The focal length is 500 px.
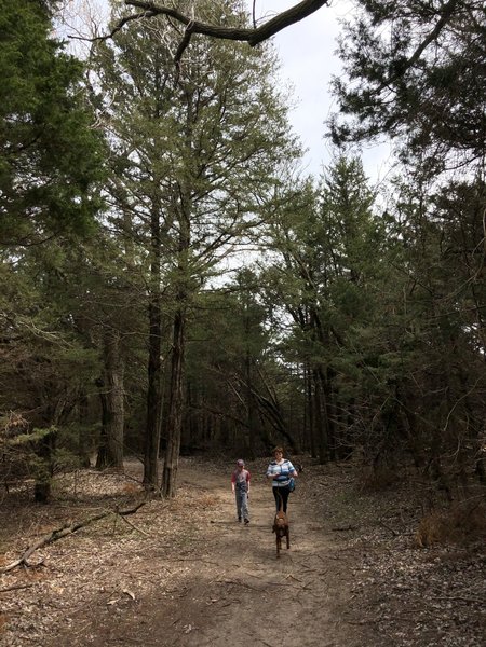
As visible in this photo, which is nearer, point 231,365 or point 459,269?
point 459,269

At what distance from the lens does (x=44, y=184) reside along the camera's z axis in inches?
264

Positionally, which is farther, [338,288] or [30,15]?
[338,288]

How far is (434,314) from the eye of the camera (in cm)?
803

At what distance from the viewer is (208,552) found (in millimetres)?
8703

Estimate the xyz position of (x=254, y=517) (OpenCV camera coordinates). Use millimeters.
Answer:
(273, 4663, 12086)

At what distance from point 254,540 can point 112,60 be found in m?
11.8

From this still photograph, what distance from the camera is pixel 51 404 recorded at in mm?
12734

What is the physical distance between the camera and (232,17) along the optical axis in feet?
30.1

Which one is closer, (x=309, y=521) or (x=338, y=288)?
(x=309, y=521)

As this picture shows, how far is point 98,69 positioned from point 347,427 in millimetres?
10923

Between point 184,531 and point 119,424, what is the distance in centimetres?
840

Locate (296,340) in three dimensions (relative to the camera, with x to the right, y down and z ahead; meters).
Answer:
(2.22, 0.69, 20.86)

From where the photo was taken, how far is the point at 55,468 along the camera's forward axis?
12758 mm

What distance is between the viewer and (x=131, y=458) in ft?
102

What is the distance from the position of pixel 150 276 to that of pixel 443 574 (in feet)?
25.8

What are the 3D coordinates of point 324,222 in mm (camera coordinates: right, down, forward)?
(3484, -4314, 21469)

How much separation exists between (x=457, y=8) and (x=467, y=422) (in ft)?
19.0

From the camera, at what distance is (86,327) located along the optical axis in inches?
540

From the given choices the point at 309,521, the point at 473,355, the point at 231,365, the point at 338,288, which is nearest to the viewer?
the point at 473,355

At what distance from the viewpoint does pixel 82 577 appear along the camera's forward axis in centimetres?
757

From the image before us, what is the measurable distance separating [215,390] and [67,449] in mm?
20100

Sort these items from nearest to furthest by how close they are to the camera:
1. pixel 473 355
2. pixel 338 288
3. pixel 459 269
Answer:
pixel 459 269 < pixel 473 355 < pixel 338 288
